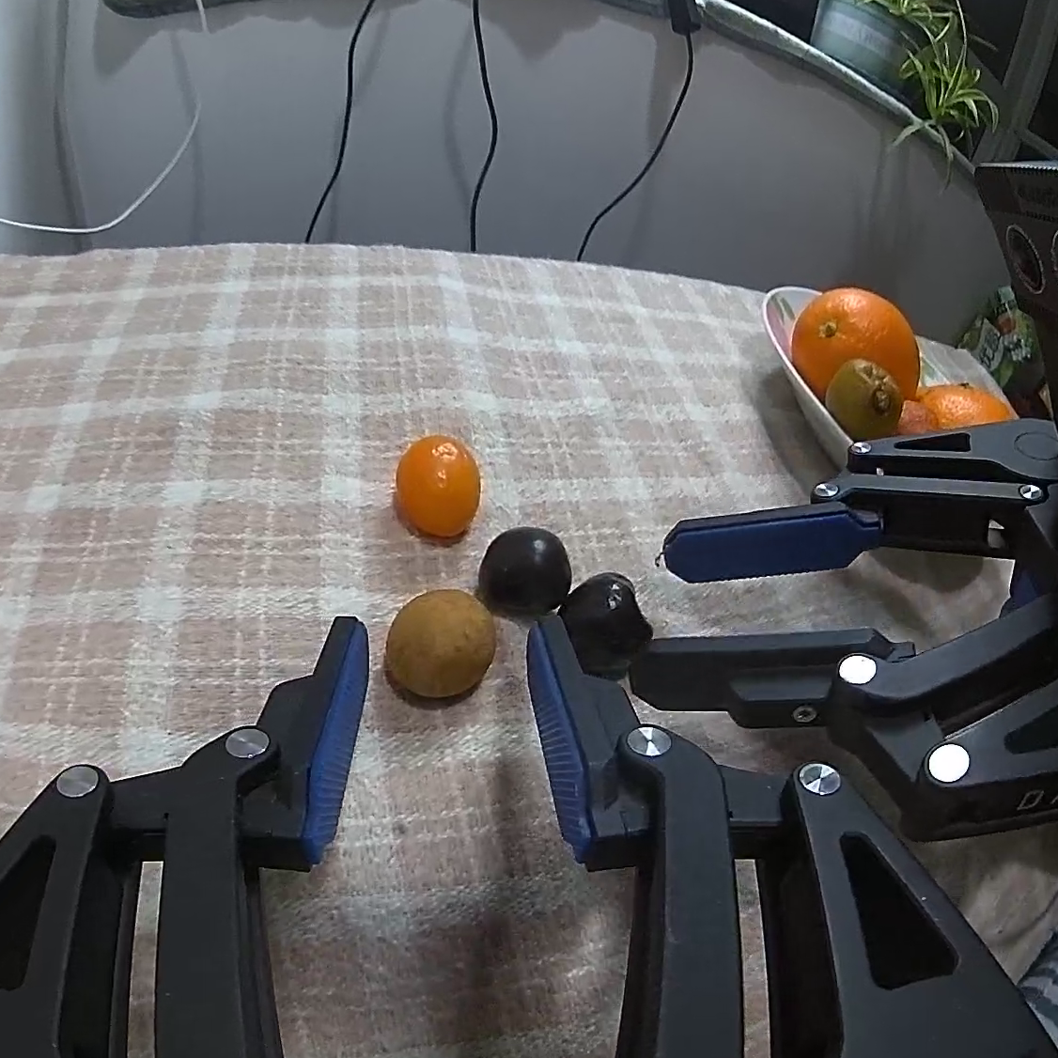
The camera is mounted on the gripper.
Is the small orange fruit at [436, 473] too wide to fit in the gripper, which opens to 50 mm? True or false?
False.
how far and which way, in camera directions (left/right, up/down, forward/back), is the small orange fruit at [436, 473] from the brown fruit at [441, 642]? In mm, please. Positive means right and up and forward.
[-2, +38, +33]
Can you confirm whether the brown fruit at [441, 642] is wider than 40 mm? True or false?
False.
